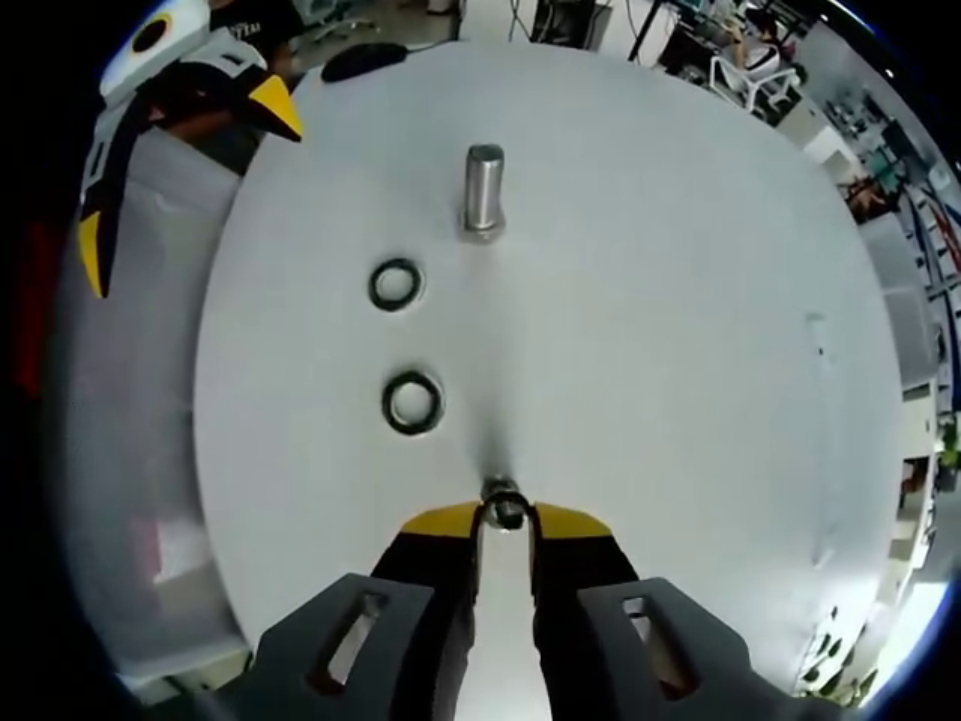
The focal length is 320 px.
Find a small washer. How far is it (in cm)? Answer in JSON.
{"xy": [412, 376], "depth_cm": 17.1}
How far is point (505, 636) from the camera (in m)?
0.144
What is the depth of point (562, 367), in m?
0.179
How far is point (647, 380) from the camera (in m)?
0.181
